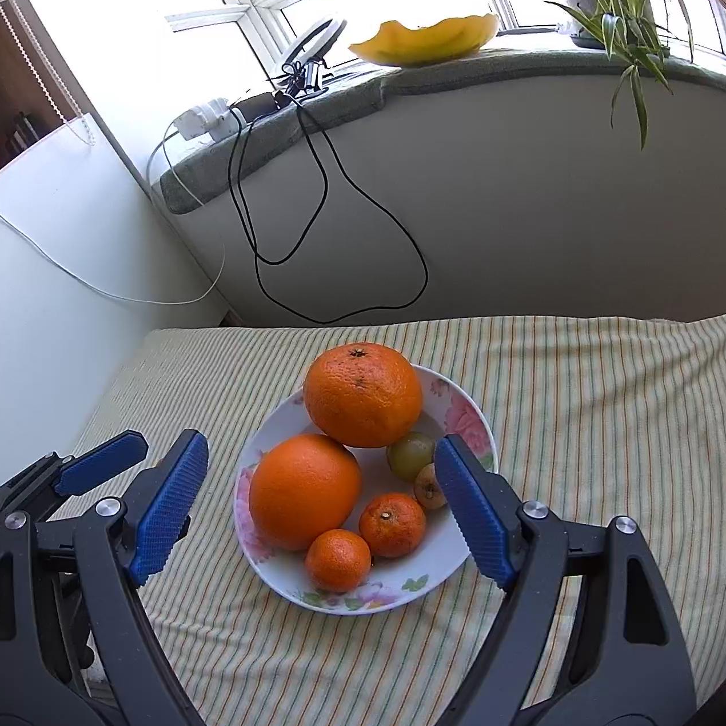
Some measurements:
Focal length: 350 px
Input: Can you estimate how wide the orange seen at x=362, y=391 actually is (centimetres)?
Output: 7.0 centimetres
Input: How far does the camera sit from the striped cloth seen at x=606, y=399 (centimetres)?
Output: 18.0 centimetres
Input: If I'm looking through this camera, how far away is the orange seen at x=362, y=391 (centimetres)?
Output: 19.0 centimetres
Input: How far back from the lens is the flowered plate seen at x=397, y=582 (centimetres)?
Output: 15.7 centimetres
